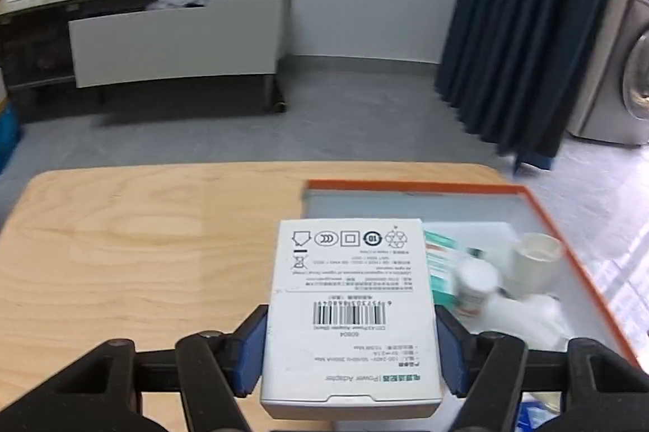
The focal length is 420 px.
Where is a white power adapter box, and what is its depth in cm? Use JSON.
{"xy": [351, 313], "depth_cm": 13.4}
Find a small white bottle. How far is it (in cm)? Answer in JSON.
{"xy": [474, 285], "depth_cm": 28.6}
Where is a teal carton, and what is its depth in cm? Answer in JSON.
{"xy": [441, 271], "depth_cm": 28.9}
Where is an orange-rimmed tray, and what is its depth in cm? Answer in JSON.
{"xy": [566, 271], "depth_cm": 34.8}
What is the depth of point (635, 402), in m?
0.060
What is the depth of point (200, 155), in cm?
111.8
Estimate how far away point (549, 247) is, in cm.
33.2
